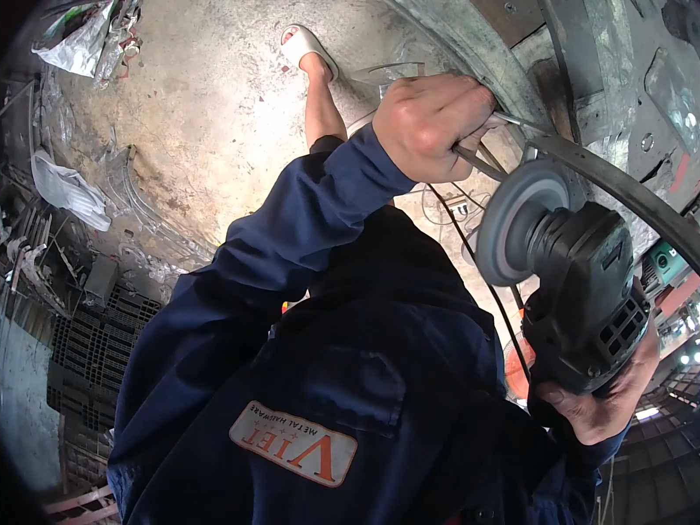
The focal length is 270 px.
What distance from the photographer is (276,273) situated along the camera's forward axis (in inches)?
9.78

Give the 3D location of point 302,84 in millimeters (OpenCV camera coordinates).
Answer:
(-202, -696, 885)

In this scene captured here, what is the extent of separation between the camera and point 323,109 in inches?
26.67

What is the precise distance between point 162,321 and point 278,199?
15.6 centimetres

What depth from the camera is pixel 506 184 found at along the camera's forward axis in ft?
0.372

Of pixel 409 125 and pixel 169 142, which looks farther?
pixel 169 142

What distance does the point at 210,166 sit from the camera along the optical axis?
1136 mm

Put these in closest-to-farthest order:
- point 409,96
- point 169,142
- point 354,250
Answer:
point 409,96, point 354,250, point 169,142

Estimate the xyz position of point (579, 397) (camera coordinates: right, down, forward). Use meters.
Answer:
(0.131, 0.081, 0.099)

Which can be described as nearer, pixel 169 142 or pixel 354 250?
pixel 354 250

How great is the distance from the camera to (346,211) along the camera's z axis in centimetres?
23.1

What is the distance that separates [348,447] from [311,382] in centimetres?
5.4

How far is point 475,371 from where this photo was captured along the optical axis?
218mm

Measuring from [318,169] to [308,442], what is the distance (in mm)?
221

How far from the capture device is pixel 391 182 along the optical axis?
0.729 feet

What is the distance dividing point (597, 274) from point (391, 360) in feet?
0.479

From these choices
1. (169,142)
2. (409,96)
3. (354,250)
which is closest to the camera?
(409,96)

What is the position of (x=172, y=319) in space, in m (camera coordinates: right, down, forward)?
(-0.155, 0.049, 0.194)

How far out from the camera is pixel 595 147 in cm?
13.8

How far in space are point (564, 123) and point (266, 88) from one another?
3.518 feet

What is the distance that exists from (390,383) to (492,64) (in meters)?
0.214

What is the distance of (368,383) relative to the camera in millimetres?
171
